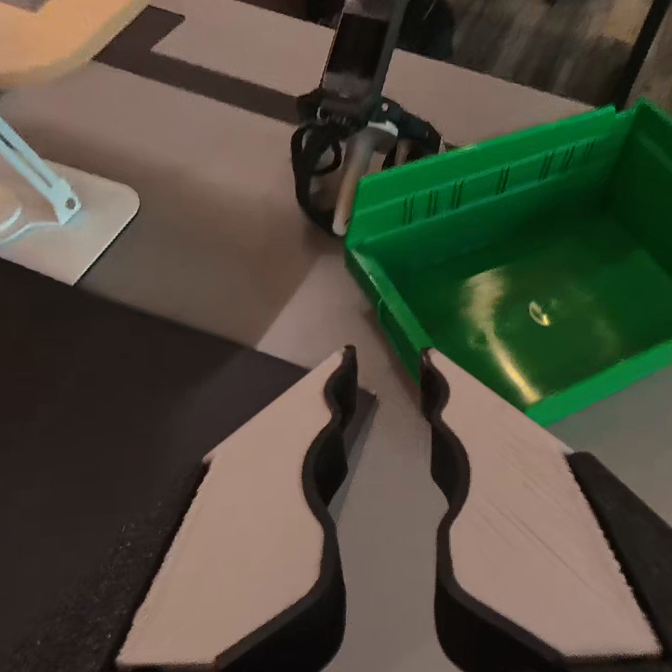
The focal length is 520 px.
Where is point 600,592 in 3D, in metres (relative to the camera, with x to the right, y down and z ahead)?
(0.036, 0.036, 0.063)

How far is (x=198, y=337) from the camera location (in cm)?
43.8

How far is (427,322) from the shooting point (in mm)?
448

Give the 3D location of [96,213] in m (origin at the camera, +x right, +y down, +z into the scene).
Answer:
(-0.216, -0.103, 0.530)

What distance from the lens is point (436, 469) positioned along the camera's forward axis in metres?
0.111

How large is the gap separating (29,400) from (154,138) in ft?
1.045

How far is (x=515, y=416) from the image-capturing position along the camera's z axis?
10.2 centimetres

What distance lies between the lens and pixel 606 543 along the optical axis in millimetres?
70

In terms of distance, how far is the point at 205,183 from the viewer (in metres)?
0.558

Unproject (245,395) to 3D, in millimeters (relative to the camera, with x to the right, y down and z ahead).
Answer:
(-67, 51, 403)

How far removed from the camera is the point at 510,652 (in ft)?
0.195

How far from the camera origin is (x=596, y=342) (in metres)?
0.431

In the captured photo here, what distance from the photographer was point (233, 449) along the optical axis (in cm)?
9.8
